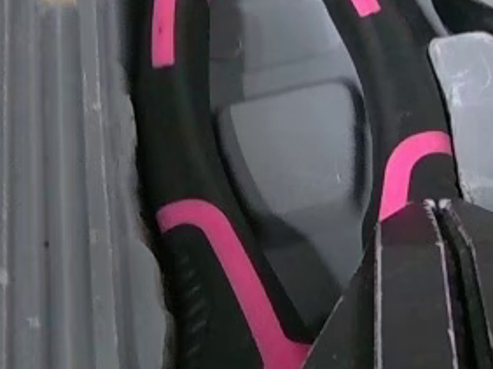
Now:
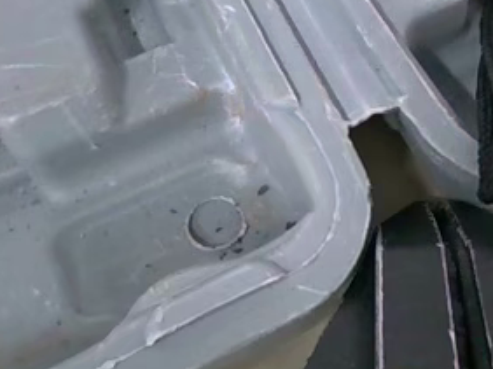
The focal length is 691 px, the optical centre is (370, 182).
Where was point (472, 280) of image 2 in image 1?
on the gripper
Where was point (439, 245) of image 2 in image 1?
on the gripper
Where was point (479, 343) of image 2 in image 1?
on the gripper
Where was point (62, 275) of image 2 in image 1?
out of view
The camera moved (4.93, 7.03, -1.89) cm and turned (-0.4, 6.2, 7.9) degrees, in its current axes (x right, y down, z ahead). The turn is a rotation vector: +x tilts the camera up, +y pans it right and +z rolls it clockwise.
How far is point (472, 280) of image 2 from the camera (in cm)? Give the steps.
Same point in image 1: it moves with the camera, so can't triangulate
Estimated depth: about 7.3 cm
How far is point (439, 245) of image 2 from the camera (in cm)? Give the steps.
Same point in image 1: it moves with the camera, so can't triangulate
Estimated depth: about 8.1 cm
